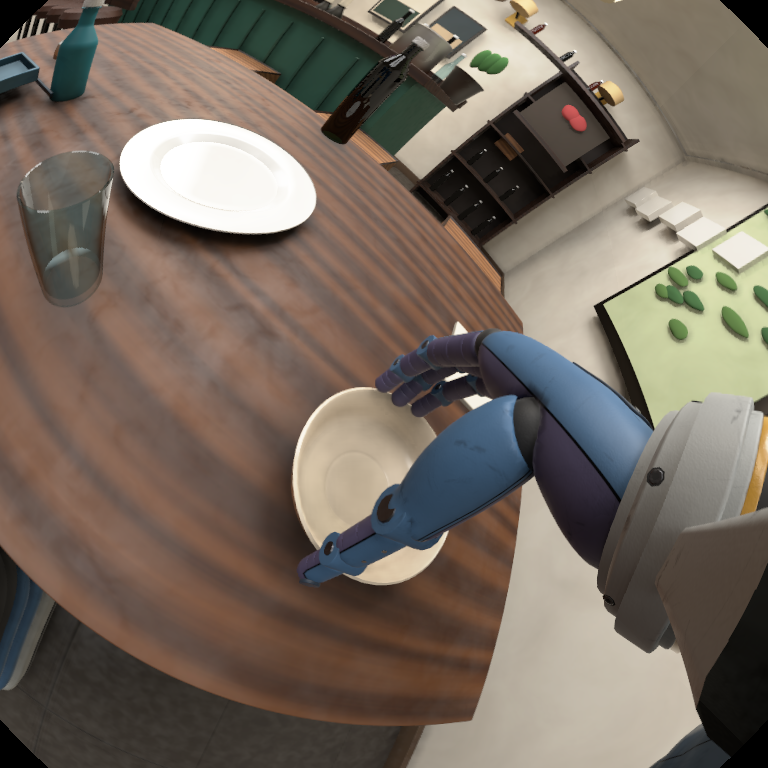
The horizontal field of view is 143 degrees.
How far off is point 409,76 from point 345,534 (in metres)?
1.493

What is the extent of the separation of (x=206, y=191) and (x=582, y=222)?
13.191ft

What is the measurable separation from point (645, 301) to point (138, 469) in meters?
2.123

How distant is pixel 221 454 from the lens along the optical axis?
0.187 m

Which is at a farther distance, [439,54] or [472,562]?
[439,54]

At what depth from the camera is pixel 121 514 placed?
0.413 feet

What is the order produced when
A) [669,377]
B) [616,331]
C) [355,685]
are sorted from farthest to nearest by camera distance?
[616,331] → [669,377] → [355,685]

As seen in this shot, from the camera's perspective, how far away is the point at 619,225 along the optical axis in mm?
2134

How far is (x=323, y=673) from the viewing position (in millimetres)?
155

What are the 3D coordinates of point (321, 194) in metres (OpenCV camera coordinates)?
(-0.093, -0.282, 0.391)

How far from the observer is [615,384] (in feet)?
4.319

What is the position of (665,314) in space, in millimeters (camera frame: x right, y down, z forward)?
(1511, -373, 1128)

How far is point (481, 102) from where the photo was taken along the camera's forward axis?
2268 mm

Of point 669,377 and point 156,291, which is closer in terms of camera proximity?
point 156,291

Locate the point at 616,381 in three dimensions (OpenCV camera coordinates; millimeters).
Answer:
(1247, -13, 1321)

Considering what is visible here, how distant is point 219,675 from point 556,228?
13.703ft

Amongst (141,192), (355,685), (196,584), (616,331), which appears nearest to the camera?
(196,584)

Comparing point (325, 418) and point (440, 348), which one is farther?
point (325, 418)

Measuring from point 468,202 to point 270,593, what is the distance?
3792 mm

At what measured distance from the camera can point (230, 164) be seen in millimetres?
286

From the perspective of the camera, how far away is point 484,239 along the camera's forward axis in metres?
3.086

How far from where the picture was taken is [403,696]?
176mm

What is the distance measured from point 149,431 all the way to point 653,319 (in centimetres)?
195.6
